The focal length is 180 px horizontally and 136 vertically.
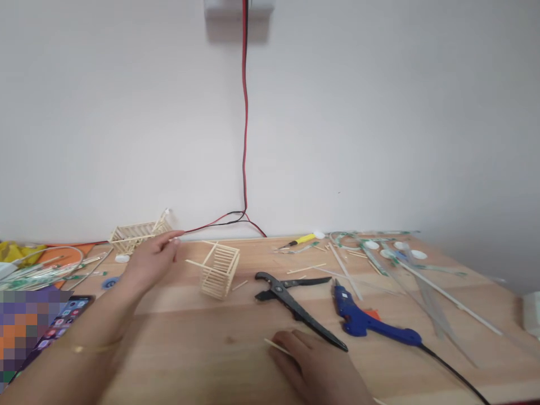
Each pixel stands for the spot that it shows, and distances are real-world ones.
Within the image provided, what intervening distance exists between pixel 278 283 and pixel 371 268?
25.1 centimetres

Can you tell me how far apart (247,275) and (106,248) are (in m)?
0.39

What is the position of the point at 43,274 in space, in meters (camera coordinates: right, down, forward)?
(-0.501, 0.216, 0.282)

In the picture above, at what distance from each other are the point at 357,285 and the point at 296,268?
0.414 ft

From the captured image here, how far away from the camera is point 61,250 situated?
0.35 m

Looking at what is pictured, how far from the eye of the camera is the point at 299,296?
39.4 centimetres

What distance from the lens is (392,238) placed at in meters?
0.64

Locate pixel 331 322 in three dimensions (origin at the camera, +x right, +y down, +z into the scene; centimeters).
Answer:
(10.6, 29.1, 36.7)

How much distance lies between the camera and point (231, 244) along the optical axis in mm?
509

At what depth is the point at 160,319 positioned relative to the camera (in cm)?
28.5

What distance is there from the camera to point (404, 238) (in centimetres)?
66.0

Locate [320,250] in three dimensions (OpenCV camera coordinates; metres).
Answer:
(0.130, 0.177, 0.549)

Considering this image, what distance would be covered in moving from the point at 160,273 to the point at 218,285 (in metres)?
0.13

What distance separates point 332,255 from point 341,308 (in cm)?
17.5

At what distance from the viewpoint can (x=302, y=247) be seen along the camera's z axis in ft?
1.79

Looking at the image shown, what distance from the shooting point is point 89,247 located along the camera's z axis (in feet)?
1.25

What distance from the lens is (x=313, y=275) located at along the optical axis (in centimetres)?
46.0
